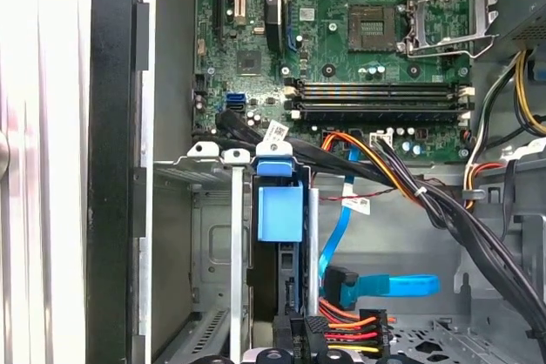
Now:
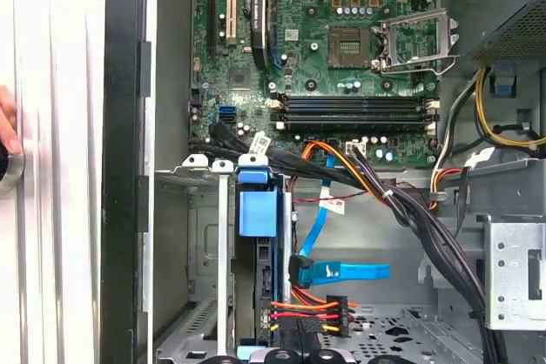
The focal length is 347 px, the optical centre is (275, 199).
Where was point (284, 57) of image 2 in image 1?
[299, 38]
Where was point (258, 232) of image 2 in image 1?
[280, 236]
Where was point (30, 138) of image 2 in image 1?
[16, 128]
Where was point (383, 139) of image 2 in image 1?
[410, 131]
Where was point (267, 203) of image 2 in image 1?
[291, 200]
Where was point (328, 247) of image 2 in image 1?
[349, 252]
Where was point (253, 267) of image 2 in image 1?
[274, 279]
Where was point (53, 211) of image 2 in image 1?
[41, 211]
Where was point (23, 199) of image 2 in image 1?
[8, 198]
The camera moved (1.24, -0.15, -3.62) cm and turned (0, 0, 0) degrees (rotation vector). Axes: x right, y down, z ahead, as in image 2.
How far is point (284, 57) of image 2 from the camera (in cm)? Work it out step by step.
Same point in image 1: (299, 38)
Lens distortion: small
With the camera's turn undone = (299, 38) rotated by (0, 0, 0) degrees = (299, 38)
Shift in y = 38 − 57 = -19 px
Pixels from centre = 38 − 199 = -161 px
Depth = (focal length × move down − pixels from centre × move ahead) / shift = (347 × (-0.15) − (-161) × (-3.62)) / (-19) = (-52.05 − 582.82) / (-19) = -634.87 / (-19) = 33.4 cm
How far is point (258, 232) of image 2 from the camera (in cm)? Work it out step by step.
Same point in image 1: (280, 236)
Lens distortion: small
With the camera's turn undone = (280, 236) rotated by (0, 0, 0) degrees = (280, 236)
Shift in x = 280 − 258 = 22 px
Pixels from centre = 280 − 275 = 5 px
Depth = (focal length × move right − pixels from centre × move ahead) / shift = (347 × 1.24 − 5 × (-3.62)) / 22 = (430.28 − (-18.1)) / 22 = 448.38 / 22 = 20.4 cm
